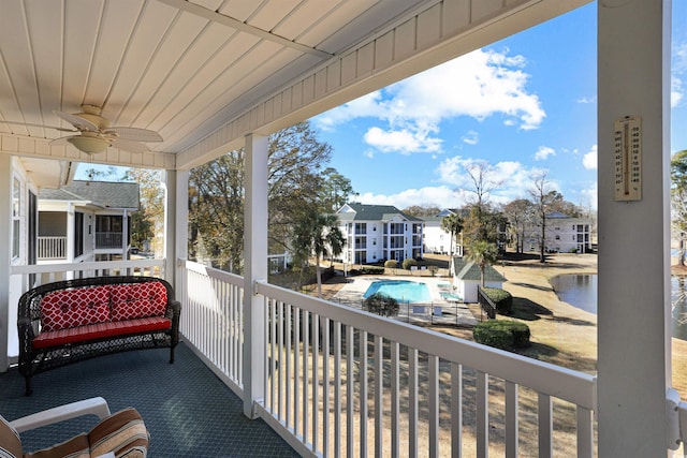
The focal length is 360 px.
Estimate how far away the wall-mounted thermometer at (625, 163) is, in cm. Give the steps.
Edge pixels: (627, 115), (628, 201)
Actual span ≈ 22.1 cm
Span in the image = √((628 - 627)² + (201 - 115)²) = 86 px
Distance = focal length × actual span / span in the image = 360 × 22.1 / 86 = 92.5 cm
